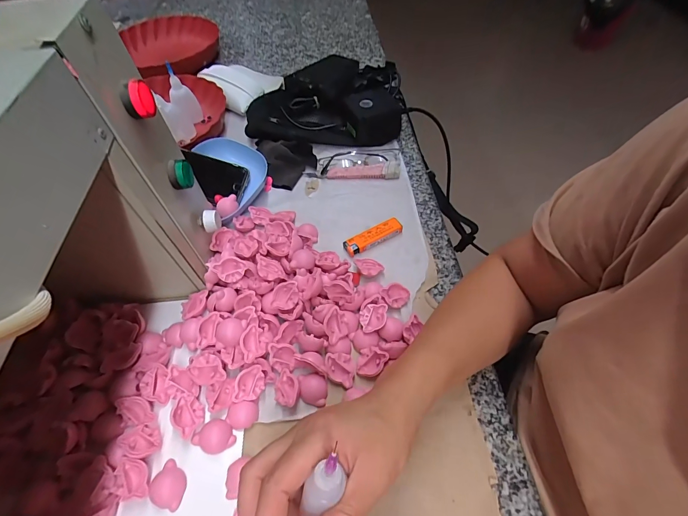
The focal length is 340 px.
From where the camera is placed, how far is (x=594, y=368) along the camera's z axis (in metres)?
0.23

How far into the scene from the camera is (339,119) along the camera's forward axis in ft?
1.99

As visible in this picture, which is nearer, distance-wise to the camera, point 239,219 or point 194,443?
point 194,443

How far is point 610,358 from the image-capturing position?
0.717ft

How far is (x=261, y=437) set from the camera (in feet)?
1.08

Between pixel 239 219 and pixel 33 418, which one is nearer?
pixel 33 418

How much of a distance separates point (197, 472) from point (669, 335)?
36.2cm

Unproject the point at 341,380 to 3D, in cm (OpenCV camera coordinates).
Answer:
(-0.3, 12.6, 34.9)

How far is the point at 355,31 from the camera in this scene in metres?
0.90

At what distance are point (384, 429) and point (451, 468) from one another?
0.13 m

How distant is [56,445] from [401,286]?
361mm

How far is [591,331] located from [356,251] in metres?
0.27

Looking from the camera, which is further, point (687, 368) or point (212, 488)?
point (212, 488)

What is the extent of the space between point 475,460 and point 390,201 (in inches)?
13.00

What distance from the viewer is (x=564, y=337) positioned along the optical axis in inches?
9.69

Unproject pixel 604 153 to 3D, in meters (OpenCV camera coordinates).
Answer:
(1.734, -0.695, 2.272)

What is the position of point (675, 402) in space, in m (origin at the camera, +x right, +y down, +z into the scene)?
(0.186, 0.081, 0.191)

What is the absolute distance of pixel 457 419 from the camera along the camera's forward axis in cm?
32.7

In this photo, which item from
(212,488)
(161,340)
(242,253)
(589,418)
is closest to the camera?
(589,418)

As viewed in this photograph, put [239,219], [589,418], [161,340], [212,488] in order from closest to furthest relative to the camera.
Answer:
[589,418]
[212,488]
[161,340]
[239,219]

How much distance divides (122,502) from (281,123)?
0.52 meters

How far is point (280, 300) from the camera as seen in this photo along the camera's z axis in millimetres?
380

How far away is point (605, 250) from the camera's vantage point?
23.8 cm
